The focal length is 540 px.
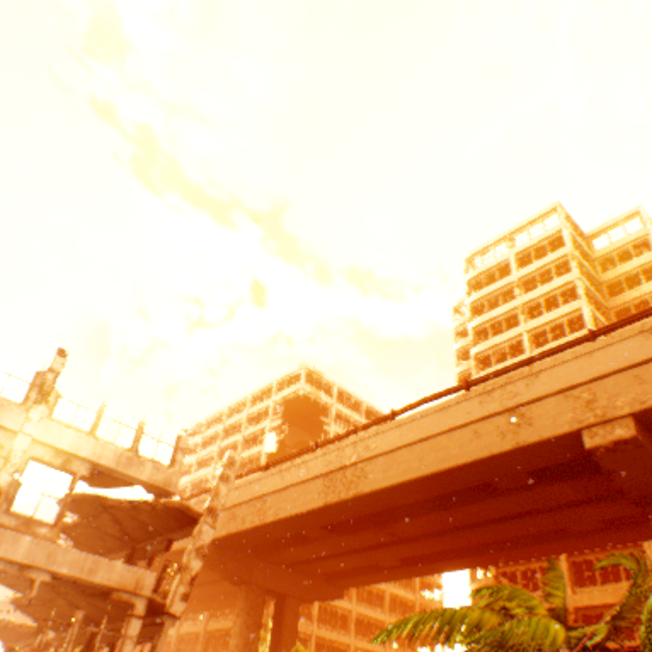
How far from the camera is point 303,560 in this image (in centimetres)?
3371

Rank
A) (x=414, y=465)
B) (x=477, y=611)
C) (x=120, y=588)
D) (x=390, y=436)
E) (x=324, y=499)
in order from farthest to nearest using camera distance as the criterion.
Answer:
(x=324, y=499), (x=390, y=436), (x=414, y=465), (x=120, y=588), (x=477, y=611)

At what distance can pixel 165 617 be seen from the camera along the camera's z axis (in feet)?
53.1

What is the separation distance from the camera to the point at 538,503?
918 inches

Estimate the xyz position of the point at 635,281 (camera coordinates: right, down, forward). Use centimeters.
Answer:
(2692, -365, 4796)

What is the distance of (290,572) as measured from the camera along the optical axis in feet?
114

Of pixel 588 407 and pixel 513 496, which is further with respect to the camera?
pixel 513 496

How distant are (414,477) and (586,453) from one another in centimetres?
664

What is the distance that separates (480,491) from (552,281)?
2703 cm

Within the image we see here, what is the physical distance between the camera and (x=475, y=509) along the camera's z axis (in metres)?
24.5

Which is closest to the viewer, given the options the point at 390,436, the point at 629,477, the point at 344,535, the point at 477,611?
the point at 477,611

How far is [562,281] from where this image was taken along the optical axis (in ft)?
146

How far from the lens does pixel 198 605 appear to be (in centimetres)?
4603

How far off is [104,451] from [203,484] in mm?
52476

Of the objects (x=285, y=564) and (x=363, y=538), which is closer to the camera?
(x=363, y=538)

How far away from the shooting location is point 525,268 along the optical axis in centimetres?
4874

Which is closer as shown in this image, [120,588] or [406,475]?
[120,588]

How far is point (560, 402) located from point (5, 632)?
83.5 ft

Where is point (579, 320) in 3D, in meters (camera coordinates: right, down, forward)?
(20.12, -0.23, 43.56)

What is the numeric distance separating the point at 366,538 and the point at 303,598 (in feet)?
30.2

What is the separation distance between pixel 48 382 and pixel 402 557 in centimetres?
2264

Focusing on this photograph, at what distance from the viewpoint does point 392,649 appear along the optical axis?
5358 centimetres

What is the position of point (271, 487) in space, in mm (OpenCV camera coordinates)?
(-2944, 8819, 28883)
